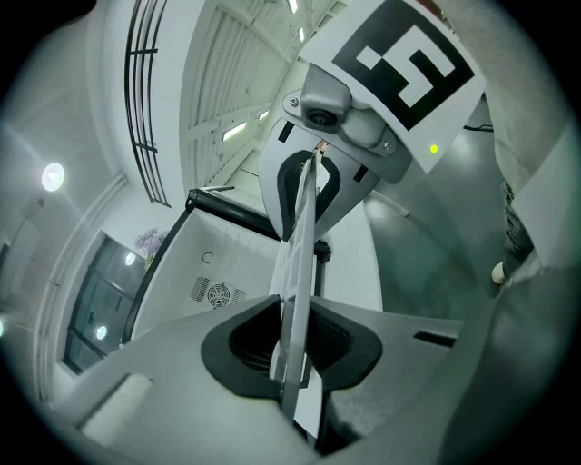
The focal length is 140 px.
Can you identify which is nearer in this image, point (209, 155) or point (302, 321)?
point (302, 321)

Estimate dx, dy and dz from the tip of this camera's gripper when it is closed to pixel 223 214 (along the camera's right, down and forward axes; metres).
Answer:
(-0.196, -0.104, 0.263)

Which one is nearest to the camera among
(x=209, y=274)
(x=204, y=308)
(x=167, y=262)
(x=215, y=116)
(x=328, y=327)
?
(x=328, y=327)

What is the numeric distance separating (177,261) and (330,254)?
47.7 centimetres

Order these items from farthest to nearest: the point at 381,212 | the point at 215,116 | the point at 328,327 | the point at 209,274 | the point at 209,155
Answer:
1. the point at 209,155
2. the point at 215,116
3. the point at 381,212
4. the point at 209,274
5. the point at 328,327

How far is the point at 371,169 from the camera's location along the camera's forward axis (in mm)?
86

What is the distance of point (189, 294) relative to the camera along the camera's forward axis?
1.320 ft

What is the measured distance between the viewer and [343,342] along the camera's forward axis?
0.170 ft

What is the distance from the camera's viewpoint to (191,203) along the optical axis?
1.120 feet

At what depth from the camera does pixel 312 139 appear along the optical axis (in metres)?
0.09

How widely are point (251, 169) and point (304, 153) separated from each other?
5370 millimetres

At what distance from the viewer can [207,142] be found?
7.357 ft

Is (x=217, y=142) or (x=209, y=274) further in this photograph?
(x=217, y=142)

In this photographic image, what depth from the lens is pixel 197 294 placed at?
41.5 centimetres

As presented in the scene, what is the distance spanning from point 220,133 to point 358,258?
3628 millimetres

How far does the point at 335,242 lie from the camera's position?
1.477ft

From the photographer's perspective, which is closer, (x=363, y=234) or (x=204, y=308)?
(x=363, y=234)

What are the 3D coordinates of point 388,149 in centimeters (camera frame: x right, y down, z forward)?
(6.5, -5.4, 6.9)

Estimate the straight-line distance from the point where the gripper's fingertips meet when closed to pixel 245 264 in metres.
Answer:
0.47

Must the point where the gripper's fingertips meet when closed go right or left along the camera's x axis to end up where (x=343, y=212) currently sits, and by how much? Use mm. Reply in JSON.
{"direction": "right", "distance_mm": 40}

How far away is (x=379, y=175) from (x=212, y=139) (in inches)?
135.90

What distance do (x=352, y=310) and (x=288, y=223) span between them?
92 mm

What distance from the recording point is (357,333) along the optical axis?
4.8 cm

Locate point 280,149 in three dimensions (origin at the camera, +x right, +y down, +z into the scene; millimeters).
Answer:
(-7, -64, 97)

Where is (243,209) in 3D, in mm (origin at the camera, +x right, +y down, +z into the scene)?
(-128, -65, 376)

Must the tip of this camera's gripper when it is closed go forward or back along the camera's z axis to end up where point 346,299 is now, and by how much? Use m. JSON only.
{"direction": "forward", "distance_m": 0.203}

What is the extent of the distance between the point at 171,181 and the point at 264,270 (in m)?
2.79
